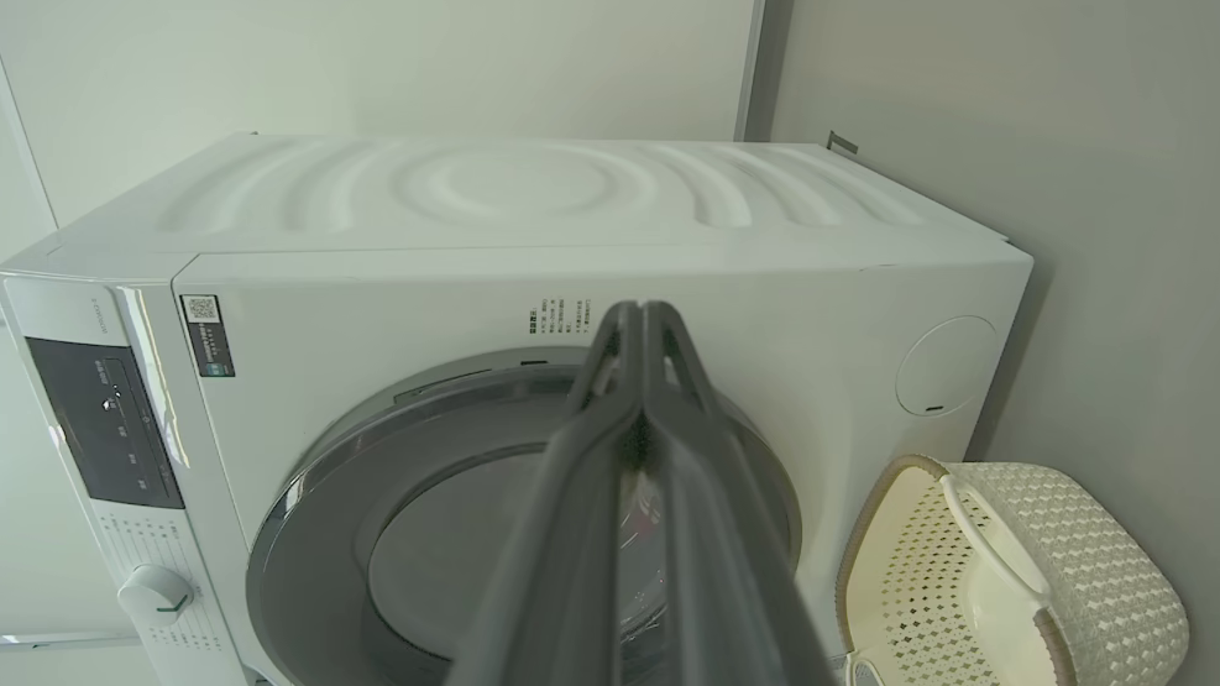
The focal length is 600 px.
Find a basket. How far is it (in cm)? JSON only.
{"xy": [1008, 638], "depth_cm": 58.2}
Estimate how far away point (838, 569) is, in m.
0.646
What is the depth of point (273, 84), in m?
0.928
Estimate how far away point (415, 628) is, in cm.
60.9
